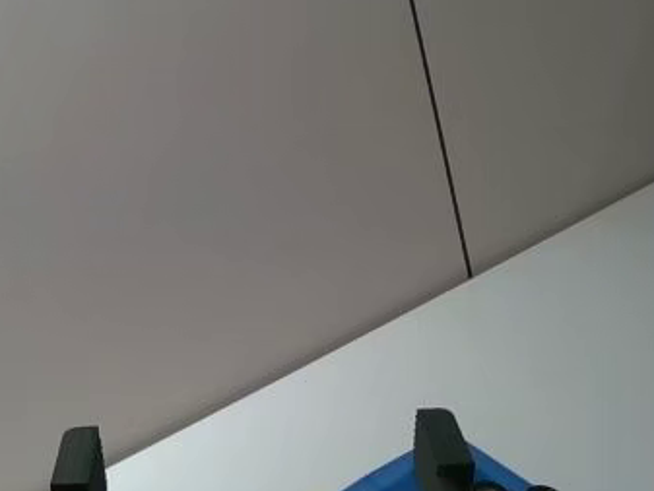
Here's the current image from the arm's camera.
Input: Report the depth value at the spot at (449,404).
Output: 0.563m
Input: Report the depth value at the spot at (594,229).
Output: 0.746m
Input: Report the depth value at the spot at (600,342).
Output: 0.592m
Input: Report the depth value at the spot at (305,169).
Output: 0.612m
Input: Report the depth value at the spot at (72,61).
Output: 0.498m
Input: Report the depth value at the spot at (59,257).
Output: 0.524m
